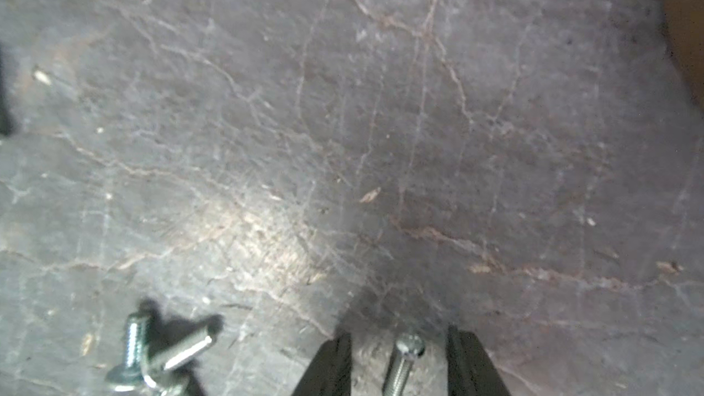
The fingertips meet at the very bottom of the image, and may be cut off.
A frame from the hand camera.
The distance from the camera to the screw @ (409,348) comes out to 10 centimeters.
